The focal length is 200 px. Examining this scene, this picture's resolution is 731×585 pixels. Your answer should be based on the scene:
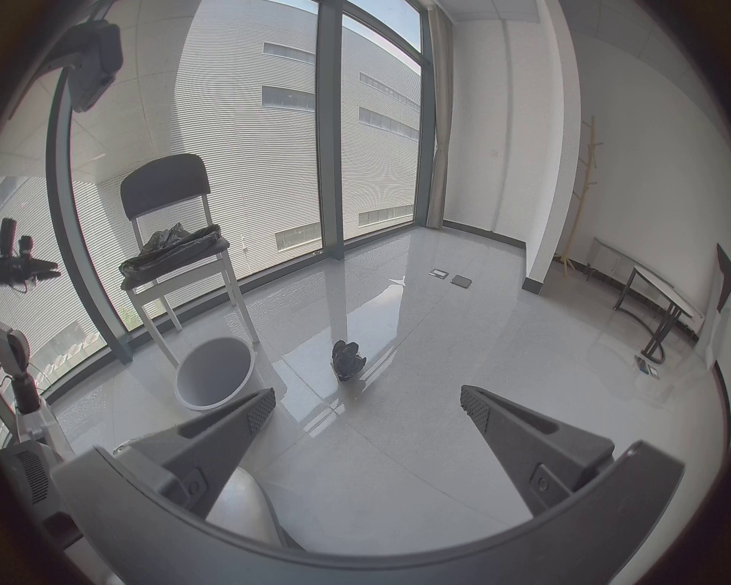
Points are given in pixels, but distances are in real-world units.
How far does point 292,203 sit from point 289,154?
12.78 inches

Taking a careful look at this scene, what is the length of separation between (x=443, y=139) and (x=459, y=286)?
1828mm

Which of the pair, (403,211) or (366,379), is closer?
(366,379)

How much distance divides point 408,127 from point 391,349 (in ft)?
7.424

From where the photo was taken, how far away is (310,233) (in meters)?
1.394

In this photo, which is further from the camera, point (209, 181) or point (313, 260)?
point (313, 260)

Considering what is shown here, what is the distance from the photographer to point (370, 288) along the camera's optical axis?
115.9cm

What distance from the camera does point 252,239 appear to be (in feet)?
3.544

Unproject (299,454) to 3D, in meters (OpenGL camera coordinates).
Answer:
(-0.179, -0.444, -0.435)

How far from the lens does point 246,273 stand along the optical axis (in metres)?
1.121

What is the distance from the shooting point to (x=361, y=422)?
0.525 metres

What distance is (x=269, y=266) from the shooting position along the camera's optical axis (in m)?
1.231

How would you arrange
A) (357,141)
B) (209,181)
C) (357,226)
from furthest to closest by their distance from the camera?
(357,226)
(357,141)
(209,181)

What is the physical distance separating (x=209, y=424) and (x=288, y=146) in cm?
141.6

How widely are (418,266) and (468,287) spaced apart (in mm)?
392

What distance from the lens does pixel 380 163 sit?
5.375 ft

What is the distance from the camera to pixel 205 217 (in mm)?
768

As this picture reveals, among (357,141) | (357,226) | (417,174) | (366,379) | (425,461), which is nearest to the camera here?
(425,461)

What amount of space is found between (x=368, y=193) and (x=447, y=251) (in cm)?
89.4

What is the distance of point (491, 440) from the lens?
6.4cm

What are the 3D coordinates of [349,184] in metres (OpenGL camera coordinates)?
(-0.122, 0.872, -1.472)

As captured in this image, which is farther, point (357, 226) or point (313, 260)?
point (357, 226)

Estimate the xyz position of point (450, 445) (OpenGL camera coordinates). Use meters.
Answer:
(0.246, -0.438, -0.453)
